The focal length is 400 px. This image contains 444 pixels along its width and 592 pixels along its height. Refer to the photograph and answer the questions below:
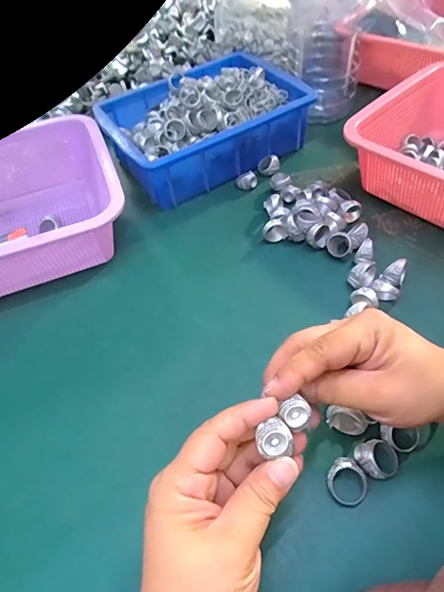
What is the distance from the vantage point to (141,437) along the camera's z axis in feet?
1.059

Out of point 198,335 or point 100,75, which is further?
point 100,75

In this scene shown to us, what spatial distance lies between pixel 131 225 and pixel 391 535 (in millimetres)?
399

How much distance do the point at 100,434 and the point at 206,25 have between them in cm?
65.0

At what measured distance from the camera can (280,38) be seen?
1.865ft

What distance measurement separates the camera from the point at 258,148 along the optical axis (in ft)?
1.626

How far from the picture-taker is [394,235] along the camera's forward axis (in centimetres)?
42.9

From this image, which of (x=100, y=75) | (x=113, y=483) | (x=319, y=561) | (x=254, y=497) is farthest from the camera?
(x=100, y=75)

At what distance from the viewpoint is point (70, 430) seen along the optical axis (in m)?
0.335

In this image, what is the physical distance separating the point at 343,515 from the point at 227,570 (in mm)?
124

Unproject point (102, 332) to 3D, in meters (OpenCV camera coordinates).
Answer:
(-0.115, 0.035, 0.383)

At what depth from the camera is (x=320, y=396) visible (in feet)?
0.791

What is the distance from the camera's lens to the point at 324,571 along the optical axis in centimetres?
25.5

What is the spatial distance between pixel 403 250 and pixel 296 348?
230 millimetres

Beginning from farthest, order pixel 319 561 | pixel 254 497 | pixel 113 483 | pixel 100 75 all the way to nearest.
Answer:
pixel 100 75
pixel 113 483
pixel 319 561
pixel 254 497

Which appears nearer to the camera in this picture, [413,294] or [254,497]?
[254,497]

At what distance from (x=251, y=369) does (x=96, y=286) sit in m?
0.187

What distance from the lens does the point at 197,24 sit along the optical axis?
0.658 m

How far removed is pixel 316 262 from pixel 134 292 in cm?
19.0

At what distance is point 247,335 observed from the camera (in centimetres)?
37.0

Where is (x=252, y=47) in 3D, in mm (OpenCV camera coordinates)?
(44, -355, 569)

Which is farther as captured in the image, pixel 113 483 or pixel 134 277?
pixel 134 277

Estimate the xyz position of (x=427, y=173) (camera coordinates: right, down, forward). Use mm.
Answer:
(188, -112, 365)
